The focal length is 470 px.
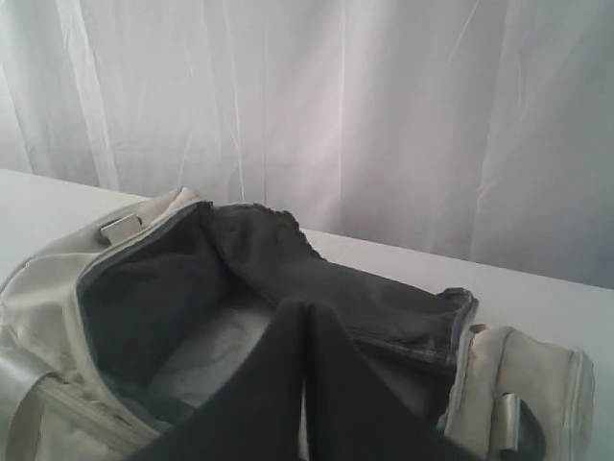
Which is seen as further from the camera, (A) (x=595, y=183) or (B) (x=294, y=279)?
(A) (x=595, y=183)

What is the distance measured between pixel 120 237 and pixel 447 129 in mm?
534

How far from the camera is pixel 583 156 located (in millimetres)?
710

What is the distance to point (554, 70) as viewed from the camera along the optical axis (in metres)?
0.678

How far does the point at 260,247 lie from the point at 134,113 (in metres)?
0.593

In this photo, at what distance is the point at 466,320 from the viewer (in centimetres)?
46.7

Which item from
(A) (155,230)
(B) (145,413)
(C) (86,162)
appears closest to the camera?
(B) (145,413)

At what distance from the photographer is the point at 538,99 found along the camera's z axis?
70.1 cm

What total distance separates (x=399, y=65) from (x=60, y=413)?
65.8cm

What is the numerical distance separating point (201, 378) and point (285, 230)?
29.4cm

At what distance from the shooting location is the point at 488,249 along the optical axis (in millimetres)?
831

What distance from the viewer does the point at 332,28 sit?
30.68 inches

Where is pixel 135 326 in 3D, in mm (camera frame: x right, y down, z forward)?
(-143, 97, 400)

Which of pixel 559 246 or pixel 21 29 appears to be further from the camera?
pixel 21 29

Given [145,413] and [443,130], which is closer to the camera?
[145,413]

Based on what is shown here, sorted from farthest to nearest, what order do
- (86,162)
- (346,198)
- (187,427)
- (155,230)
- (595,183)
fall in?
(86,162)
(346,198)
(595,183)
(155,230)
(187,427)

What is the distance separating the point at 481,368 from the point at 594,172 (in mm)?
515

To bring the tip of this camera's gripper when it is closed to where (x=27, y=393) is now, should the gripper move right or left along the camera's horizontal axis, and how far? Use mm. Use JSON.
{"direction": "left", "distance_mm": 188}

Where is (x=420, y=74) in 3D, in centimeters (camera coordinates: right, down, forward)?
(18.1, -21.6, 75.2)

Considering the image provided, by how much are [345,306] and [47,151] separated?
3.212 feet

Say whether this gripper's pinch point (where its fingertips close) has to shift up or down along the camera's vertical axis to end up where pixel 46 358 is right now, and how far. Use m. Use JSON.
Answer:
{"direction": "down", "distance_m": 0.073}

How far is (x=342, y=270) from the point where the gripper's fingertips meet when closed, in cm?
48.5

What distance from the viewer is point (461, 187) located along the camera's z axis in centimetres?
80.2

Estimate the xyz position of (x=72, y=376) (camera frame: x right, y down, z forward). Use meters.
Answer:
(-0.161, 0.114, 0.329)

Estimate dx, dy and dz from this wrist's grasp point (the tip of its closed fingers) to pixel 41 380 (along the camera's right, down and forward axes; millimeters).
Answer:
(-178, 83, 202)

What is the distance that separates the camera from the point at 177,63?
36.08 inches

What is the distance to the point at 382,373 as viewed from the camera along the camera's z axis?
0.460 meters
